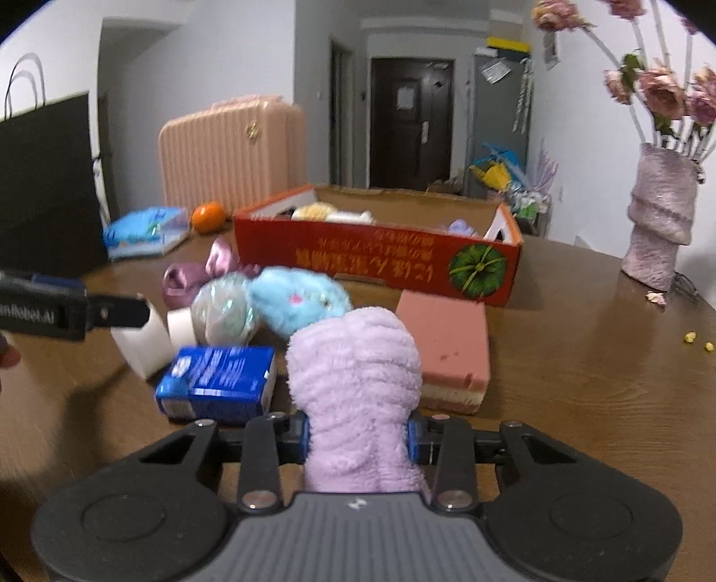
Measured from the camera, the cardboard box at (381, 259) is 33.8 cm away.
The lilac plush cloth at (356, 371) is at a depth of 10.9 cm.
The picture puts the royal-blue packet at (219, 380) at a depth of 19.1 cm.
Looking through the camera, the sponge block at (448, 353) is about 20.6 cm away.
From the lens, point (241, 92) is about 231.7 cm away.
